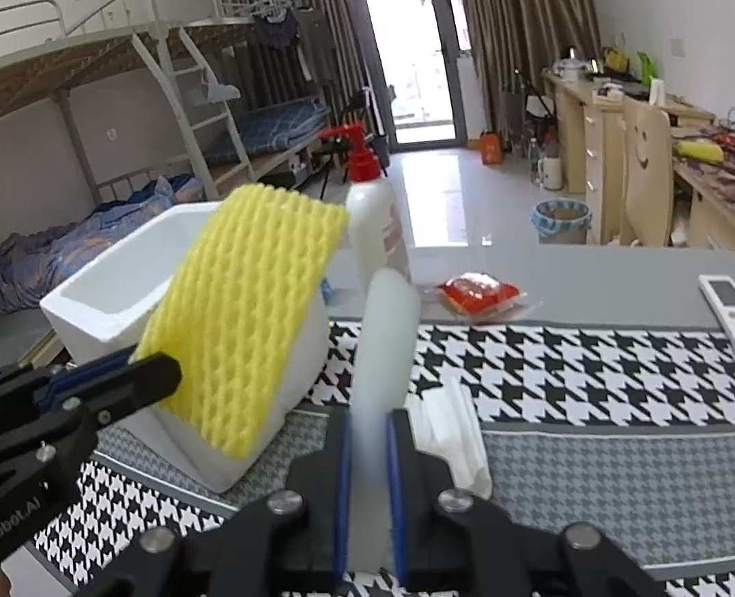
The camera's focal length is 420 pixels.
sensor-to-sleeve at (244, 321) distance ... 0.16 m
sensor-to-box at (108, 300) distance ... 0.33 m
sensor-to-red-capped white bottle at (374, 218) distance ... 0.36 m
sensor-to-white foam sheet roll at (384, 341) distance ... 0.13 m
